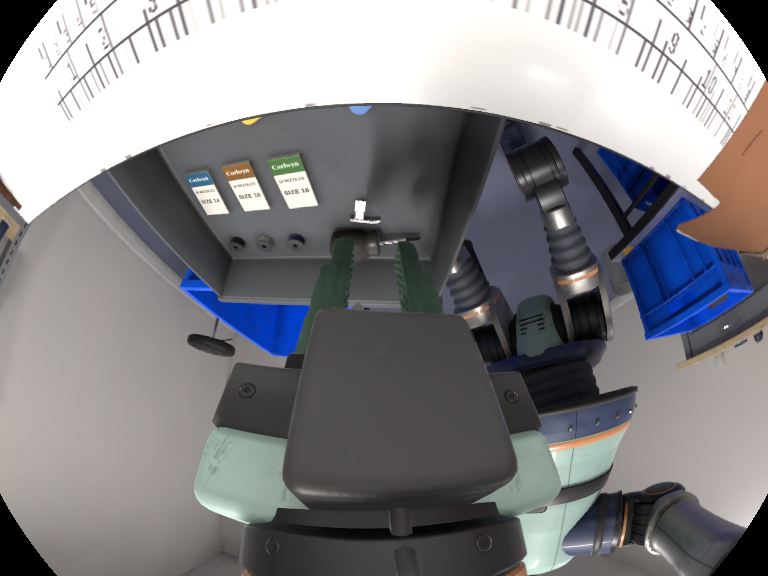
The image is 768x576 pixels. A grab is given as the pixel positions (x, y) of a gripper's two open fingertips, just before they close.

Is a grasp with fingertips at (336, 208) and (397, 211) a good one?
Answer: Yes

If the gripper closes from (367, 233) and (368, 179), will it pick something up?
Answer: No

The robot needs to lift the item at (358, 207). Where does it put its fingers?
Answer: [[340, 207], [393, 211]]

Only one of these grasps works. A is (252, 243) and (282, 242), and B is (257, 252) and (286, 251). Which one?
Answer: A

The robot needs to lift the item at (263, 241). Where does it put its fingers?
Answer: [[251, 238], [279, 241]]

